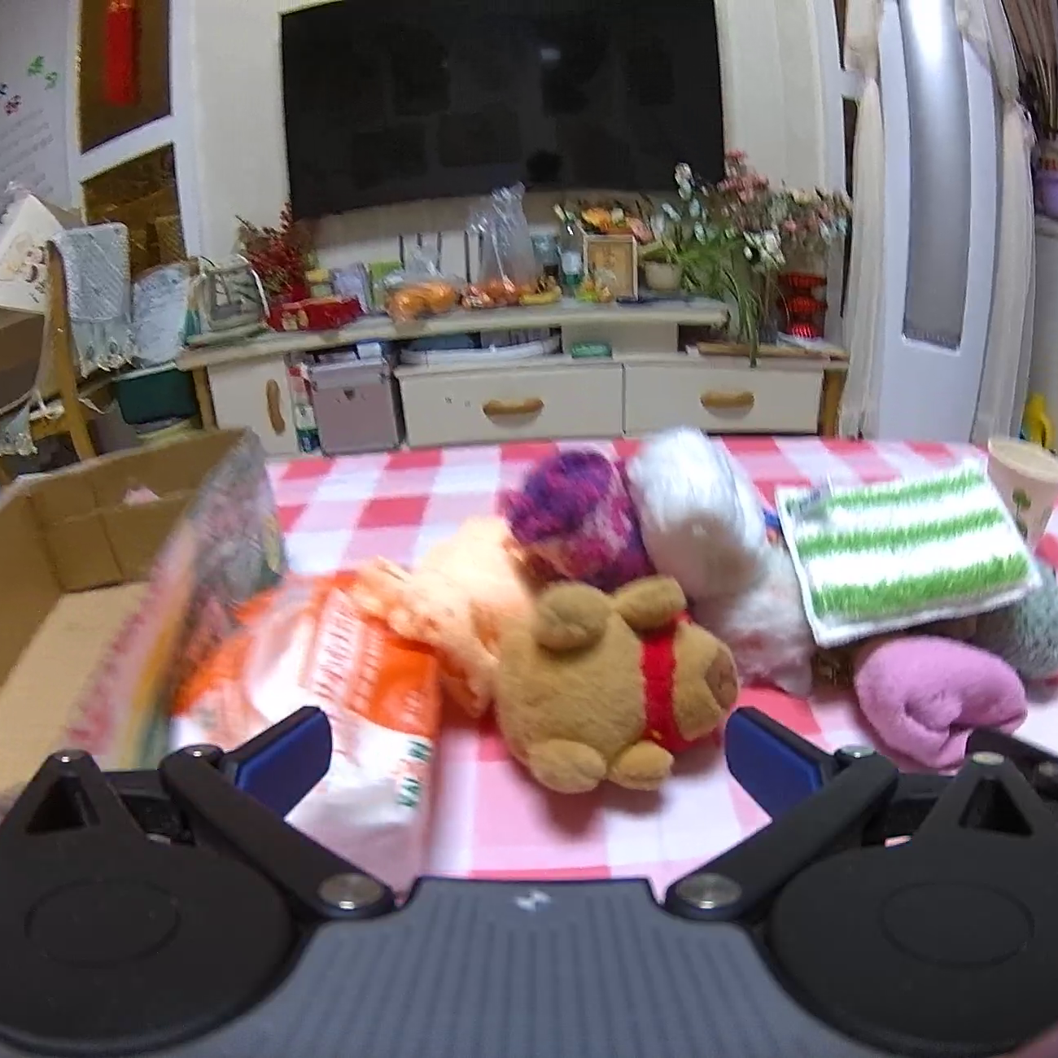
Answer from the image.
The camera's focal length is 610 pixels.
Camera-relative depth: does the orange-and-white packet seen at (301, 648) move closer or farther to get to the cardboard box seen at (57, 626)? -> farther
To reach the cardboard box seen at (57, 626), does the brown plush bear seen at (609, 684) need to go left or right, judging by the image? -> left
Can you tell me if the brown plush bear seen at (609, 684) is too wide for a gripper that opens to 0.2 m? Write 1 for yes and 0 for no. -> 0
camera frame: the location of the orange-and-white packet seen at (301, 648) relative to the brown plush bear seen at (609, 684), as left/right, up/down, forward/back distances? Answer in metres. -> left 0.11, up 0.01, back 0.01
